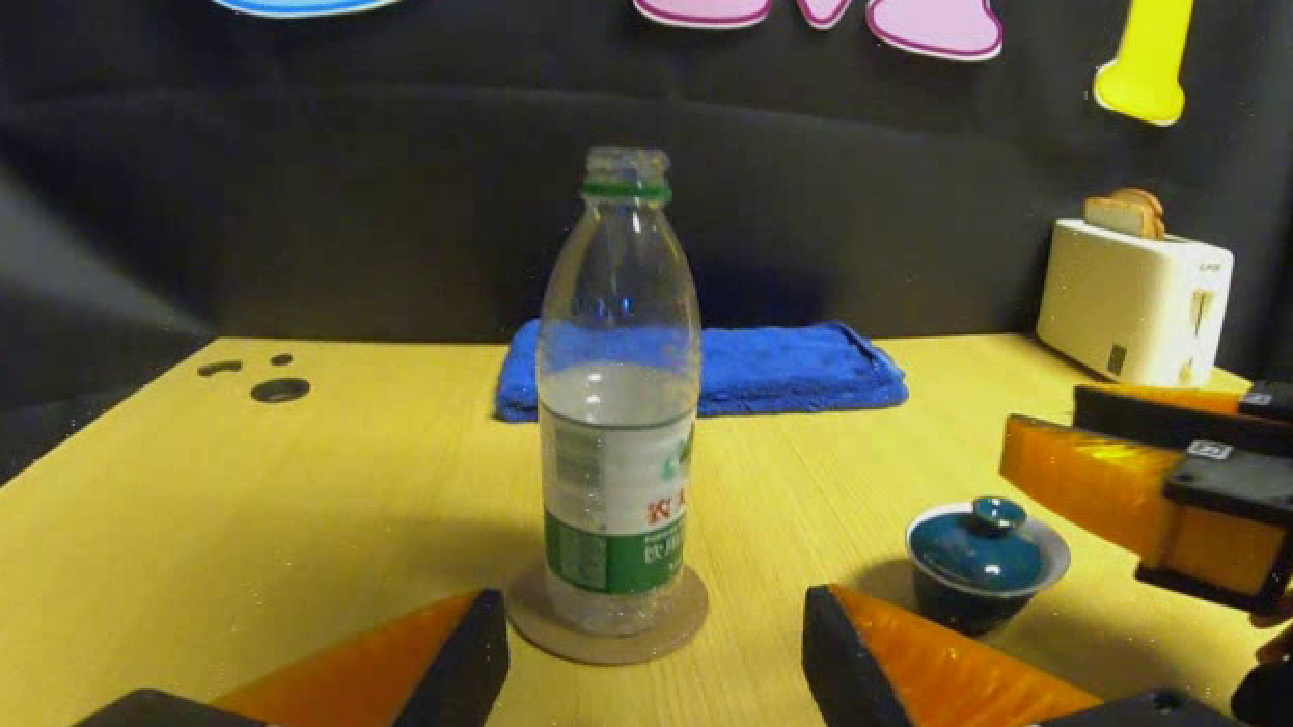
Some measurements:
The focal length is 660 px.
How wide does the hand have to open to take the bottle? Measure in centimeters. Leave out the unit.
5.6
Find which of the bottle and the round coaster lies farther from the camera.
round coaster
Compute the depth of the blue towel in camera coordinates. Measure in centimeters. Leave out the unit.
53.9
